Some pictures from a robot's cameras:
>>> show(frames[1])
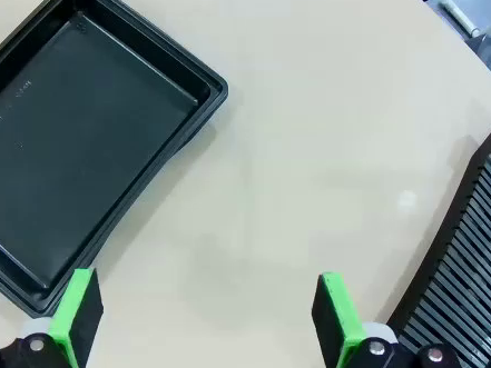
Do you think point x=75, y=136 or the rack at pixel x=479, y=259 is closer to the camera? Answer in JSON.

{"answer": "point x=75, y=136"}

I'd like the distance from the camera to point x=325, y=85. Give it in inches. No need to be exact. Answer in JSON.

{"answer_in": 12}

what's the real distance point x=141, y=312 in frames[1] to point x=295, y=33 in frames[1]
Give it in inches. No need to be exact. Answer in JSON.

{"answer_in": 9}

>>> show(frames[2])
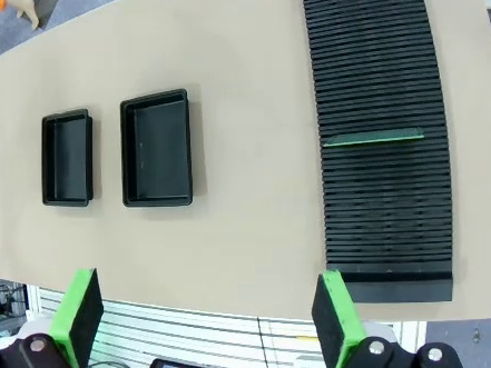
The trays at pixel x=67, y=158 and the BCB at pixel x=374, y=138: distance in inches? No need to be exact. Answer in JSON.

{"answer_in": 24}

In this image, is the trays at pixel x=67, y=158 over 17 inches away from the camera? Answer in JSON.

{"answer": true}

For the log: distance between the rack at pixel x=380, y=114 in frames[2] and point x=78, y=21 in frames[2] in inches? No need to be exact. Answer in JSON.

{"answer_in": 25}

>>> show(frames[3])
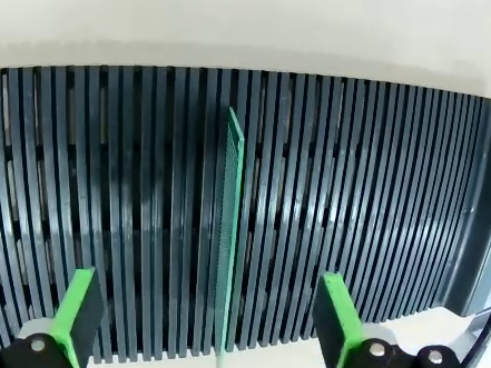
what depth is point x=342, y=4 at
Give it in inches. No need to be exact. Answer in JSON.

{"answer_in": 9}

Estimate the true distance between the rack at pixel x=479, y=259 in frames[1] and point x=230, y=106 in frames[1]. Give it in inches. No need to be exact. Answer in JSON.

{"answer_in": 10}

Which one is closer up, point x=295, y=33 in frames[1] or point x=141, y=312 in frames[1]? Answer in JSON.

{"answer": "point x=141, y=312 in frames[1]"}

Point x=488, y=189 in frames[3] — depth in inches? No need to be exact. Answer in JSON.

{"answer_in": 11}

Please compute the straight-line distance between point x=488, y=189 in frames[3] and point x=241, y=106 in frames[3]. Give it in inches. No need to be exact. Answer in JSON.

{"answer_in": 8}

